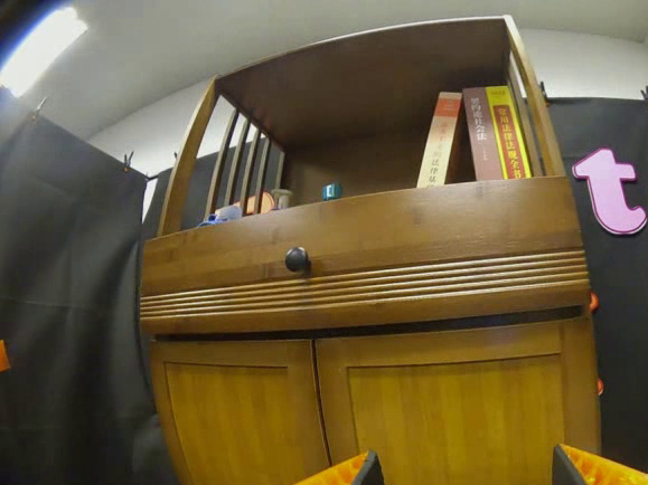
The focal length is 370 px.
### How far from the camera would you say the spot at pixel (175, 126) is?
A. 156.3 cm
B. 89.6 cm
A

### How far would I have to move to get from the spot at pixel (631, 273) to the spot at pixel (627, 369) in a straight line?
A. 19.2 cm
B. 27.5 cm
A

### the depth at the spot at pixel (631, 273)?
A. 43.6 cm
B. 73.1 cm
A

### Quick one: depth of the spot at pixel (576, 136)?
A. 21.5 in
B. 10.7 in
A

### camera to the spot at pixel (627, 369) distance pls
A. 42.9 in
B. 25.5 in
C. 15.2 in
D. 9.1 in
C

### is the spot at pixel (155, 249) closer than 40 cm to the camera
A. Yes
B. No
A

